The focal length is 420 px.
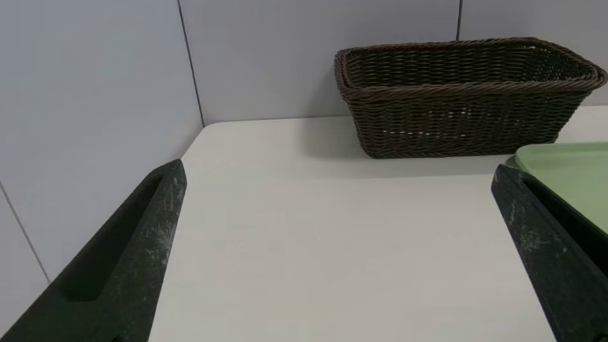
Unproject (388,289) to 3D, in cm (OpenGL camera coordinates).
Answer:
(6.7, -9.3, -32.3)

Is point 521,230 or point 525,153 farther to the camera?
point 525,153

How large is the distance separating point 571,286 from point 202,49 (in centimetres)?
62.4

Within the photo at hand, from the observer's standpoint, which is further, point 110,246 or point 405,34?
point 405,34

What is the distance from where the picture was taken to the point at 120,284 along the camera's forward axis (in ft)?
0.25

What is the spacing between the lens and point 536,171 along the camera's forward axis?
1.520 feet

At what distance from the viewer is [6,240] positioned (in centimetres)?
29.2

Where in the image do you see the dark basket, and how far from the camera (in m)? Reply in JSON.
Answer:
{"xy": [463, 113], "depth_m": 0.466}

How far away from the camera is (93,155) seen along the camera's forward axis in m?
0.40

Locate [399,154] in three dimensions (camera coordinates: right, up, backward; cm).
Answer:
(11.8, 2.0, -51.6)

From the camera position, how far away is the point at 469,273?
331 millimetres

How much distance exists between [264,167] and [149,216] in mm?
442

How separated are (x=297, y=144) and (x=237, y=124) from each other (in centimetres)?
13.7

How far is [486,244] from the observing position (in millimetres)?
361

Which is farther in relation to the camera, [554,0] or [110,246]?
[554,0]

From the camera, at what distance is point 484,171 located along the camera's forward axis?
47.7 centimetres

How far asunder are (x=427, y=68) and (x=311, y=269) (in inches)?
15.17

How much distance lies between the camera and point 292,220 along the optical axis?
421 millimetres
